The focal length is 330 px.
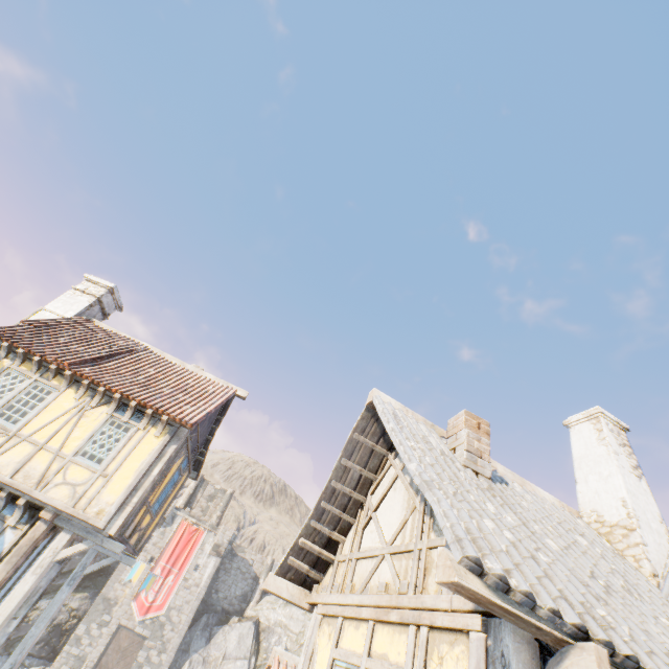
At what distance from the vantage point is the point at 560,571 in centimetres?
326

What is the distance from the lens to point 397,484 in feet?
17.9

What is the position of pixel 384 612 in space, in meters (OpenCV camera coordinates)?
(0.61, 3.40, 4.09)

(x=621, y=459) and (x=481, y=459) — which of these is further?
(x=621, y=459)

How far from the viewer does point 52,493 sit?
8.18 m

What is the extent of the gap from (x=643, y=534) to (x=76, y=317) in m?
17.7

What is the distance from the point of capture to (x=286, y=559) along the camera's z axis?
589 centimetres

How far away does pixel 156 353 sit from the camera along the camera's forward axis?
13469 millimetres

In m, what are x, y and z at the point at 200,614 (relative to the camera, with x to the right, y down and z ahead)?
(-14.63, 30.46, 36.44)

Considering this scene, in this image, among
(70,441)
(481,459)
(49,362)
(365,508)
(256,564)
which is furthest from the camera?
(256,564)

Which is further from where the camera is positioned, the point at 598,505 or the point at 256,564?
the point at 256,564

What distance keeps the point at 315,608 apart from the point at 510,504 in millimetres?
3737

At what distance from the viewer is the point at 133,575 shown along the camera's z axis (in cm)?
808

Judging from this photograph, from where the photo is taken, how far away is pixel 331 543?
598 cm

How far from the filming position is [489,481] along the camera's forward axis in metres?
5.21

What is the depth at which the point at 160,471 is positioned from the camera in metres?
9.38

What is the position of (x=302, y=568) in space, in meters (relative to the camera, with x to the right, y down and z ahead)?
(-0.56, 4.11, 5.88)

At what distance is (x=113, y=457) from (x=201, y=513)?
41456 mm

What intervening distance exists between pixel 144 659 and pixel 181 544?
908cm

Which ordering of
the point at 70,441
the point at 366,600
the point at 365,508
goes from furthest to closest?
the point at 70,441, the point at 365,508, the point at 366,600

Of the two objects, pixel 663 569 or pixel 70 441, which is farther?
pixel 70 441

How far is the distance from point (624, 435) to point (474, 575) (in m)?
7.59

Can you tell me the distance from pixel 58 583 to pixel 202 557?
12.7 meters
